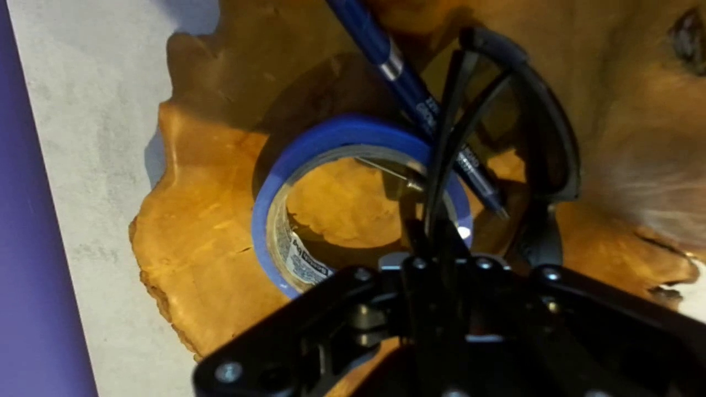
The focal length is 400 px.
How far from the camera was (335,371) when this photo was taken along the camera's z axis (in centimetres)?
11.0

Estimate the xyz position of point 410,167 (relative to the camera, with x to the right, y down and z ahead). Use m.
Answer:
(0.022, -0.013, 0.160)

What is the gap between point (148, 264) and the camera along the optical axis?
0.187m

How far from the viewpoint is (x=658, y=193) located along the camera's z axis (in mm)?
152

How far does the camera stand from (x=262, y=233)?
171 mm

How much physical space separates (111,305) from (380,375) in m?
0.251

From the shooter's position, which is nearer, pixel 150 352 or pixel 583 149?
pixel 583 149

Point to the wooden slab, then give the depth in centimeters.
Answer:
(210, 231), 18.6 centimeters

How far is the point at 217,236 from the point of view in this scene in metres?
0.188

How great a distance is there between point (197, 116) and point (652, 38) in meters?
0.165

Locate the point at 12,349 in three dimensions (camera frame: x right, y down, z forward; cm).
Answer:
(-25.7, 11.1, 30.4)

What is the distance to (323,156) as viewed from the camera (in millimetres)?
157

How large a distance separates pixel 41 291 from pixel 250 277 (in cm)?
17.9

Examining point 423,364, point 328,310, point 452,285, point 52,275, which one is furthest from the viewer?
point 52,275

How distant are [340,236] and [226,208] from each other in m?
0.058

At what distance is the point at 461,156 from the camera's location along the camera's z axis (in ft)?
0.517

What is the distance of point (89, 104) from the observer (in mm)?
201

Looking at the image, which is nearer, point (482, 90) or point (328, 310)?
point (328, 310)
